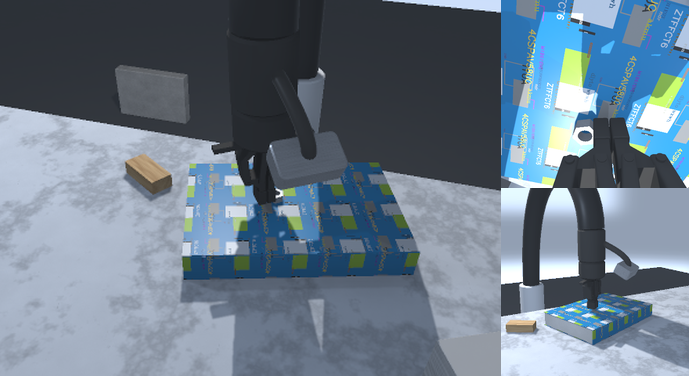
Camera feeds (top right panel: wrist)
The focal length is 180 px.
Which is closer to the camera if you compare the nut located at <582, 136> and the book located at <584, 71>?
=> The book
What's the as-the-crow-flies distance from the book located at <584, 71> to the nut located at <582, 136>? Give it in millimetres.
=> 50 millimetres
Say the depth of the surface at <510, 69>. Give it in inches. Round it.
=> 4 inches
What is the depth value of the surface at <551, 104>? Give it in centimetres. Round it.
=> 12 centimetres
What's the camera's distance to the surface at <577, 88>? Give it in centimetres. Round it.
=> 11 centimetres
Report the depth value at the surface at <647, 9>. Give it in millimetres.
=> 91 millimetres
